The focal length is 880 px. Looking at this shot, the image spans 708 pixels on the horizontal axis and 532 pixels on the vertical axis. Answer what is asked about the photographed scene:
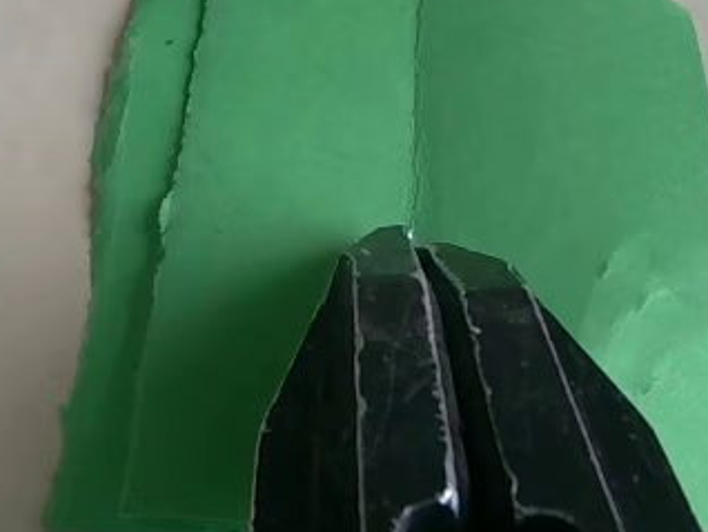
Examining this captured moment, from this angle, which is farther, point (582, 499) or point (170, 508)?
point (170, 508)

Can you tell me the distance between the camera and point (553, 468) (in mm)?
62

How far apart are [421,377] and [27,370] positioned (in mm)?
53

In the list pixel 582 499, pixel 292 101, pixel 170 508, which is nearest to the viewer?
pixel 582 499

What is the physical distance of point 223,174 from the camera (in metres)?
0.110

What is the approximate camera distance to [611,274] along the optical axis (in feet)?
0.365

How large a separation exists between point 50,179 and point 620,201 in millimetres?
74

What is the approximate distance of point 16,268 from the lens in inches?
4.12

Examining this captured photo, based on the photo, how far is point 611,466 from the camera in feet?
0.209

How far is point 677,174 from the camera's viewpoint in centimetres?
11.9

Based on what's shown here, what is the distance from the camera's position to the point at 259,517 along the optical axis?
6.4cm

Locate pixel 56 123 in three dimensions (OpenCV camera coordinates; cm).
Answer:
(-3.9, -1.9, 11.2)

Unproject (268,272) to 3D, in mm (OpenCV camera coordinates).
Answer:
(-10, 1, 104)

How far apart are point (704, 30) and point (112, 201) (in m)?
0.091

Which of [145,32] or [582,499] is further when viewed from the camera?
[145,32]

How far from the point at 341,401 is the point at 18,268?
55 millimetres

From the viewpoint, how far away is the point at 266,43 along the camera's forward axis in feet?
0.391

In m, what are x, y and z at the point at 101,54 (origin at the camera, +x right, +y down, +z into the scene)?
(-0.035, -0.029, 0.117)

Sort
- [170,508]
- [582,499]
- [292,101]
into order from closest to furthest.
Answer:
[582,499], [170,508], [292,101]

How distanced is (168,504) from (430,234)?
4.4cm

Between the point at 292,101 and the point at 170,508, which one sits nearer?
the point at 170,508

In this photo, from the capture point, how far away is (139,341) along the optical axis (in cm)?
10.2
